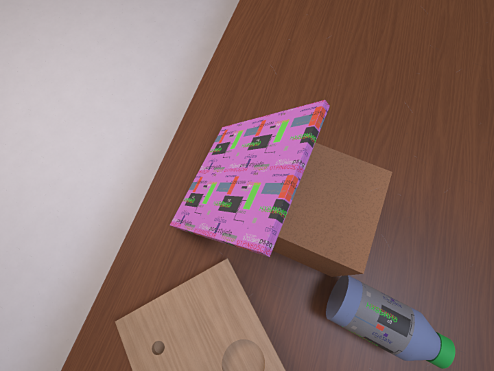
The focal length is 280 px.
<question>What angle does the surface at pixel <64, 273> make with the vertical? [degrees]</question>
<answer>90°</answer>
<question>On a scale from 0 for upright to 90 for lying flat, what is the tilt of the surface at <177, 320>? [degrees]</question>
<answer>90°</answer>
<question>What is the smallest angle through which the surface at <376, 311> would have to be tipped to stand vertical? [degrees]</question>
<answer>86°</answer>
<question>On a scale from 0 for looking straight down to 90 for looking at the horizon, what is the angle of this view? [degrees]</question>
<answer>20°</answer>
